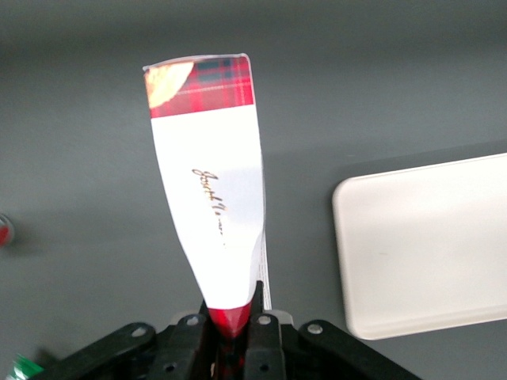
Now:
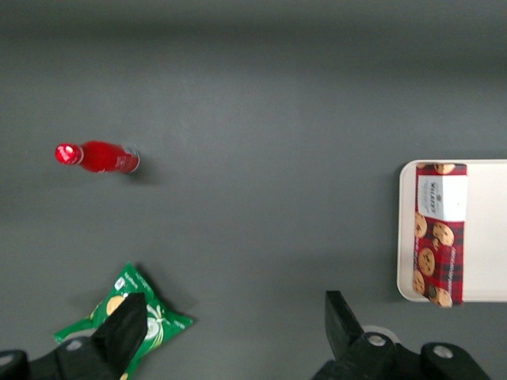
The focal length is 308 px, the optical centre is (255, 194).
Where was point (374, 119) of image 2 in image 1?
[294, 132]
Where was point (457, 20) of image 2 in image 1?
out of view
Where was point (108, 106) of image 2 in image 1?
out of view
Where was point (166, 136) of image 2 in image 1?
[40, 193]
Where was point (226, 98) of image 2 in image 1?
[105, 134]
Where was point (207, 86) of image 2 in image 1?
[78, 123]
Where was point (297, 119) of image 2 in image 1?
hidden
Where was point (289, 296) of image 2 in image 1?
hidden
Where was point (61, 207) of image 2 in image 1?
out of view
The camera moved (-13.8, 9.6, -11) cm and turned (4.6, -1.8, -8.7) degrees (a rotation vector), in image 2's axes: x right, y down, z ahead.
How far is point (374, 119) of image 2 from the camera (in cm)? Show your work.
Same point in image 1: (294, 132)
Lens distortion: small
Without the rotation = (294, 132) rotated by (-4.6, 1.8, 8.7) degrees = (310, 164)
Disparity in x = 310 - 374 = -64 px
Pixels from centre = 310 - 255 = 55 px
Depth = (focal length * move right - pixels from centre * move ahead) / disparity = (308 * (-13.8) - 55 * (-11)) / (-64) = (-4250.4 - (-605)) / (-64) = -3645.4 / (-64) = 57.0 cm
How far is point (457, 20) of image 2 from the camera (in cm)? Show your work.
Same point in image 1: out of view, so can't triangulate
Depth: about 54.9 cm
